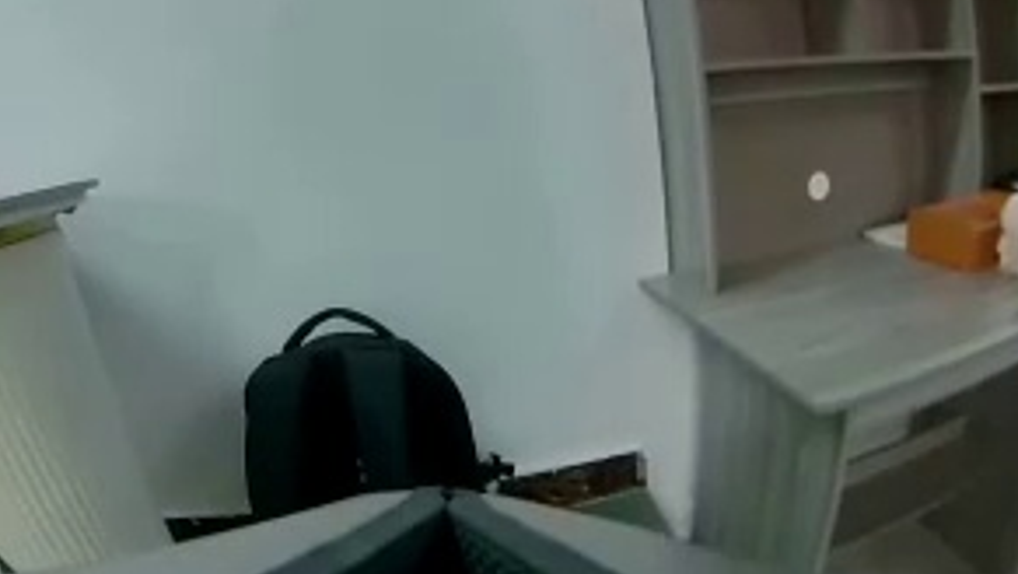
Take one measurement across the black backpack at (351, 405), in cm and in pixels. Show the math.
Actual size ≈ 27.0 cm
Edges: (248, 420), (456, 391)
Apparent size = √((456 − 248)² + (420 − 391)²) = 210 px
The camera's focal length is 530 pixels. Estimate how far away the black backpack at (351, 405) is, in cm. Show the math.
Distance from the camera = focal length × actual size / apparent size = 530 × 27.0 / 210 = 68.1 cm
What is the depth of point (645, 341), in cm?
88.9
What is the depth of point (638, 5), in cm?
76.5
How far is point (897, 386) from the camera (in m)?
0.437
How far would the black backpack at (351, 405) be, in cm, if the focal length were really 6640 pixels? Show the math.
Distance from the camera = focal length × actual size / apparent size = 6640 × 27.0 / 210 = 853.7 cm
